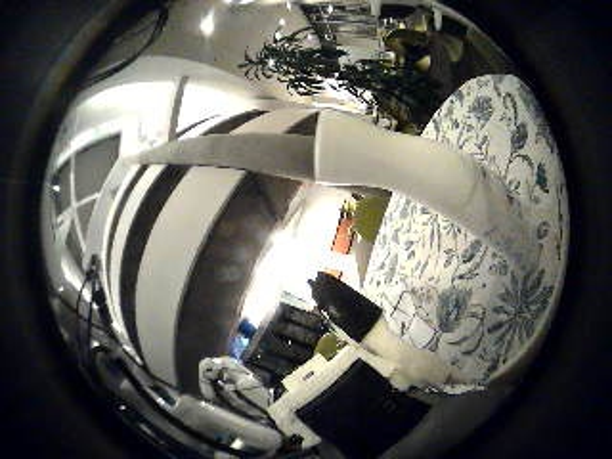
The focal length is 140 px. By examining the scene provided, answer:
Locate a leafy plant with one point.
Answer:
(316, 62)

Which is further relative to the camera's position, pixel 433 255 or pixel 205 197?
pixel 205 197

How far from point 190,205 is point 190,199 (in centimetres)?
11.0

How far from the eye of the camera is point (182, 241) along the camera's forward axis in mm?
1548

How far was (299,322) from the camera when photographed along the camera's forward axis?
344.5cm

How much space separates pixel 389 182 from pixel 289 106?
5.10 m

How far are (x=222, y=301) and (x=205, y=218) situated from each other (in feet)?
5.01

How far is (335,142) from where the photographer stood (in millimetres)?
71

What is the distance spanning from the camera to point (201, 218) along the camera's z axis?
1.66 m

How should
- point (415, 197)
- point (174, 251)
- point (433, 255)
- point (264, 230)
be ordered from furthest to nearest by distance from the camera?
1. point (264, 230)
2. point (174, 251)
3. point (433, 255)
4. point (415, 197)

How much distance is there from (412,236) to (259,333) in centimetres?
378.3

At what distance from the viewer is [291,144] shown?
157.8 centimetres

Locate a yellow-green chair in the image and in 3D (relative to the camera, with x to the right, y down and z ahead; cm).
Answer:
[371,217], at (65.5, -8.7, 132.4)

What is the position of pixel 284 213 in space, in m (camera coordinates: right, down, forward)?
(-0.436, -0.281, 3.172)

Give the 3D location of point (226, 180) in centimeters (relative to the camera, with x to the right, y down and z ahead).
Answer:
(-109.3, -64.2, 186.5)

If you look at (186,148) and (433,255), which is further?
(186,148)

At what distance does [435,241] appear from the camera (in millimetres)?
257

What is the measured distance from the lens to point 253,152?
168.9cm

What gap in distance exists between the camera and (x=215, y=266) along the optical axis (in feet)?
6.09
